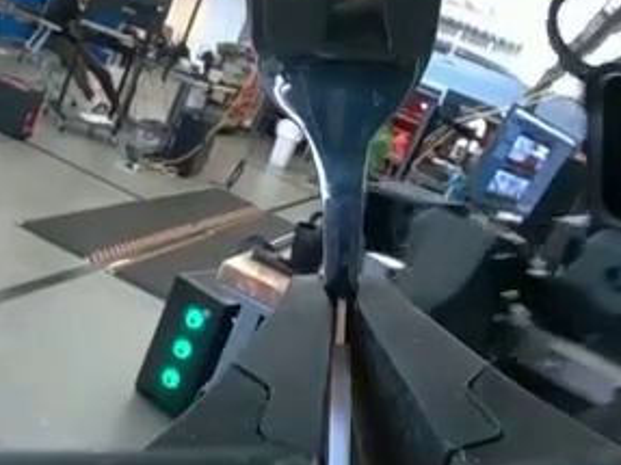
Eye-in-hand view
Input: How much larger is the depth of point x=85, y=355 than that of point x=609, y=319?
Output: Roughly 2.44 meters
Input: How much larger is the depth of point x=117, y=282 than that of point x=267, y=412?
Output: Roughly 3.31 meters
Input: Compute the norm of the vector from point x=267, y=217 to point x=85, y=355.
Output: Roughly 3.10 meters
Input: From where this photo was taken, how far away is point x=156, y=1?
Output: Roughly 5.50 meters
Input: Given 8 meters, is point x=267, y=217 nearer the camera than that?
Output: Yes
Input: For this image, determine the depth of point x=14, y=115.
Output: Roughly 4.95 meters
Input: How far are point x=267, y=412 and point x=156, y=1 from each other?
Output: Roughly 5.89 meters
Input: Distance, point x=609, y=319 to point x=117, y=282?
Output: Roughly 3.35 meters
